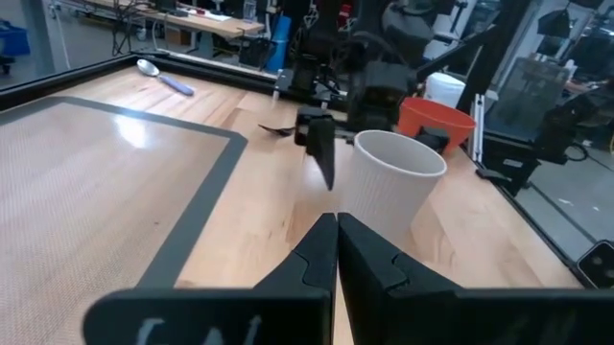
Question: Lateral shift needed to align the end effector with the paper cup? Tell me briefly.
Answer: 63 mm to the right, approximately.

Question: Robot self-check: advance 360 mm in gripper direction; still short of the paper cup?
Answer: no

